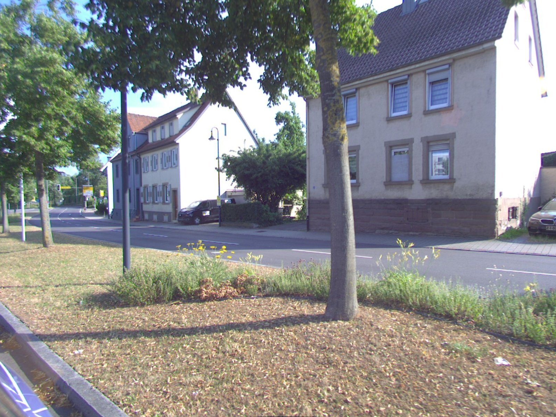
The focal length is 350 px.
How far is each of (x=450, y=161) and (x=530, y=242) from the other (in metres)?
3.99

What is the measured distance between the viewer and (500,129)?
42.2 feet

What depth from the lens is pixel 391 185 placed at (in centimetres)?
1550

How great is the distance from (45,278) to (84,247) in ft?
19.4

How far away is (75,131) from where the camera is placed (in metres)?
12.2

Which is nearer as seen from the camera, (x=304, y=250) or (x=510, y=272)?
(x=510, y=272)

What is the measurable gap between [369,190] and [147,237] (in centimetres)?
1189

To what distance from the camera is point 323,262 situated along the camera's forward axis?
9.21m

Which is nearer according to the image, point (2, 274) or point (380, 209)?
point (2, 274)

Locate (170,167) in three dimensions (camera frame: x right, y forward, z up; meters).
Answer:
(-9.51, 30.88, 3.53)

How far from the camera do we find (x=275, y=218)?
23107 mm

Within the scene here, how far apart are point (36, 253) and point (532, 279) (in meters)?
13.4

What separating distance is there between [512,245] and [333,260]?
6578 millimetres

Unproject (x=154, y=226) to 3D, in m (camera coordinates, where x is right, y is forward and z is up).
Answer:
(-10.62, 30.05, -1.50)

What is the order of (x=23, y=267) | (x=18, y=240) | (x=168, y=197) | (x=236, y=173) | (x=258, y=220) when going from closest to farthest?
1. (x=23, y=267)
2. (x=18, y=240)
3. (x=258, y=220)
4. (x=236, y=173)
5. (x=168, y=197)

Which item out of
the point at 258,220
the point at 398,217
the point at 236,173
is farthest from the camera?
the point at 236,173

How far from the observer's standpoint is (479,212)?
12.9m

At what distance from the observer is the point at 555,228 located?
11.9 metres

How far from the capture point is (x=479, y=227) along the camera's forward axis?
12951 millimetres

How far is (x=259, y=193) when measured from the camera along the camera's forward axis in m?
24.5

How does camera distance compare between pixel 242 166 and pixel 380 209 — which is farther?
pixel 242 166

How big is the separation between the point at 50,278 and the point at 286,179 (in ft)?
58.2

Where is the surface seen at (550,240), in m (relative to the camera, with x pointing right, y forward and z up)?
(9.37, 11.66, -1.07)
